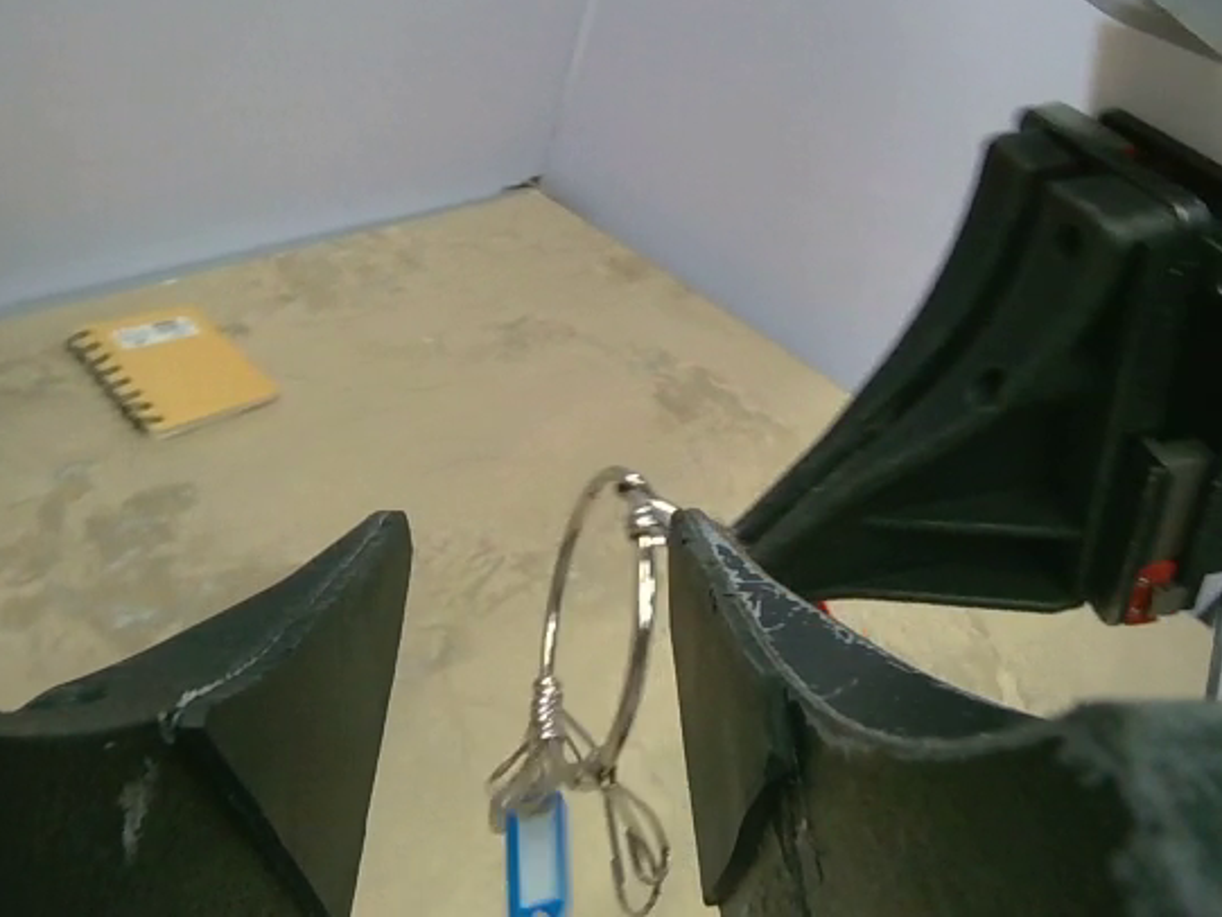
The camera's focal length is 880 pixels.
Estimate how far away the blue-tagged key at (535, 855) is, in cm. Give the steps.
Actual size ≈ 2.0 cm
Edges: (507, 856), (568, 854)
Apparent size = √((568 - 507)² + (856 - 854)²) = 61 px
Distance from the camera = focal length × actual size / apparent size = 880 × 2.0 / 61 = 28.9 cm
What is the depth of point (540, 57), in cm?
85.8
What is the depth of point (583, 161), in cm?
93.0
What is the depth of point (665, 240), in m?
0.894
